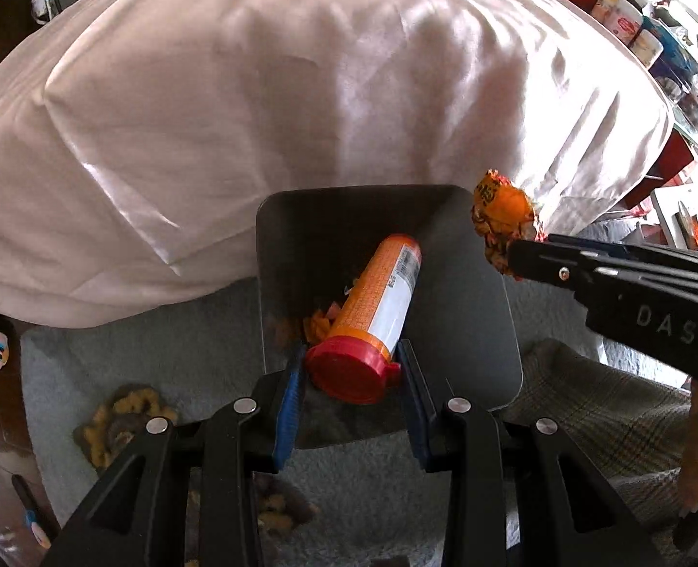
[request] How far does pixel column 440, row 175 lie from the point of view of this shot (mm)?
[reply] Roughly 234 millimetres.
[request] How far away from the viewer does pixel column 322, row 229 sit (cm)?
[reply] Roughly 22.4 centimetres.
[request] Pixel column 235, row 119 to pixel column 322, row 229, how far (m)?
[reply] That's roughly 0.107 metres.
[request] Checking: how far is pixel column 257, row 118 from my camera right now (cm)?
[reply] Its depth is about 14.5 centimetres.
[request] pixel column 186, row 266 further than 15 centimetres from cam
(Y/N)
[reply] Y
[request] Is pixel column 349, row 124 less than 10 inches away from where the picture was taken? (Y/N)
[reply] Y
